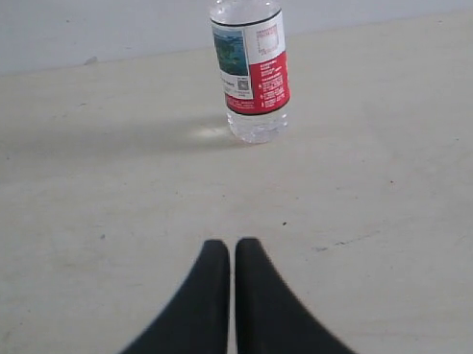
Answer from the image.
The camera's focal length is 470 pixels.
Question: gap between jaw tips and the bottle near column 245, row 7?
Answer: Distance is 12.2in.

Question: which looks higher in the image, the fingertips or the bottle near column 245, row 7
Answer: The bottle near column 245, row 7 is higher in the image.

